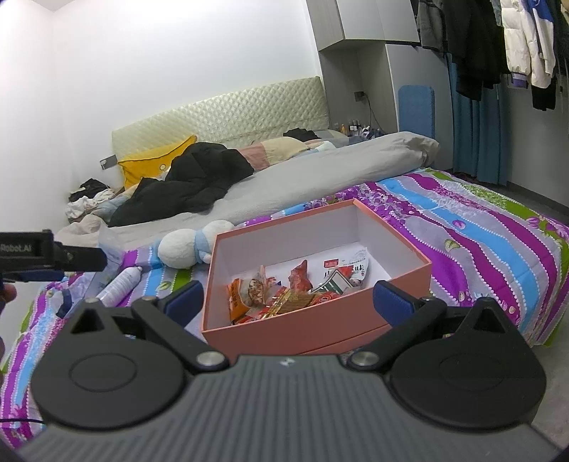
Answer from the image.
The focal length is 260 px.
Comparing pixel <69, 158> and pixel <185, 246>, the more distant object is pixel <69, 158>.
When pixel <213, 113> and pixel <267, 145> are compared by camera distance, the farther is pixel <213, 113>.
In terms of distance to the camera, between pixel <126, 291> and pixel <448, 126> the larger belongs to pixel <448, 126>.
